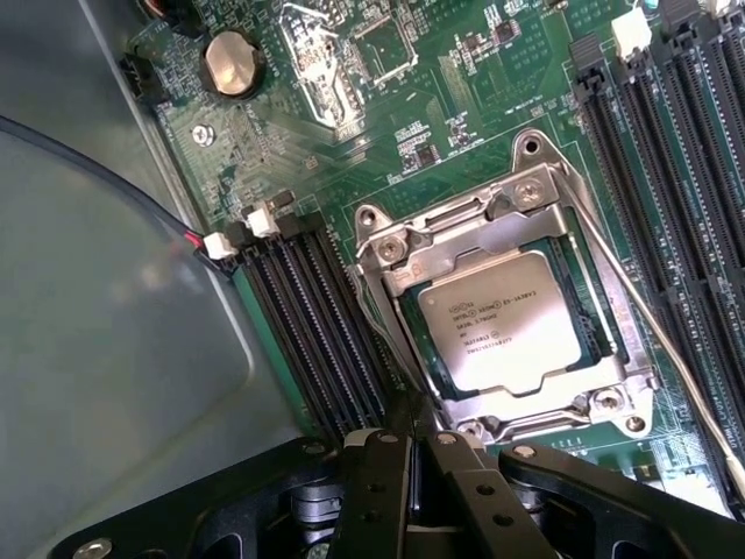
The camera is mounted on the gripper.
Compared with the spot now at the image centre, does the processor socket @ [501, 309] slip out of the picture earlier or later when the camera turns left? Earlier.
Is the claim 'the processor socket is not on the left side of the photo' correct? Yes.
